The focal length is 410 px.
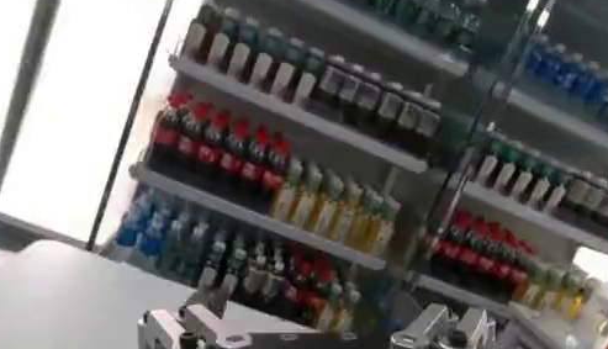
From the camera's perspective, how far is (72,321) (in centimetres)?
40.1

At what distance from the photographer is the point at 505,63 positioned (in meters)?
1.25

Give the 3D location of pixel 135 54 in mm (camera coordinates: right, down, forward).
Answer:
(-750, -528, 1795)

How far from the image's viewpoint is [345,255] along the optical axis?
1358 millimetres

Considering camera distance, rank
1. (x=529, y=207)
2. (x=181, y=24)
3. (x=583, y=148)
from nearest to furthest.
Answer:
(x=181, y=24)
(x=529, y=207)
(x=583, y=148)

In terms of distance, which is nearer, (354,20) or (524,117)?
(354,20)

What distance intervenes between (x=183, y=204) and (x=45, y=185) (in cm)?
85.7

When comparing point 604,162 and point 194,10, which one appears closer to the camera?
point 194,10

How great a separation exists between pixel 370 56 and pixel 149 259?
104.8 centimetres

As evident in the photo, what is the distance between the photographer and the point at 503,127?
166.8 centimetres

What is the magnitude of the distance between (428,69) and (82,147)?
1517 millimetres

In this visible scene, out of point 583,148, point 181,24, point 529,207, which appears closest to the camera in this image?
point 181,24

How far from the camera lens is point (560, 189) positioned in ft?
4.88

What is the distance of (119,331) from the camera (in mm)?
416

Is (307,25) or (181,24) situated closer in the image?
(181,24)

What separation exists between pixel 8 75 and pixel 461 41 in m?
1.84

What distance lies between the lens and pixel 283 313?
53.95 inches

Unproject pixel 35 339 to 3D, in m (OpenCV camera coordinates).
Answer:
(-0.250, 0.154, 0.358)

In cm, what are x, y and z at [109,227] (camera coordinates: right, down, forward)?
(-68.8, 18.7, 139.4)

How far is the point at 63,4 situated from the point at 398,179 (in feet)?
5.28

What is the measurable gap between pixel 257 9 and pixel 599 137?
1286 mm

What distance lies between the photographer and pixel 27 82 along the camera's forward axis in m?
1.70

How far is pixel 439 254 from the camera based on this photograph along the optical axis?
144.4 cm
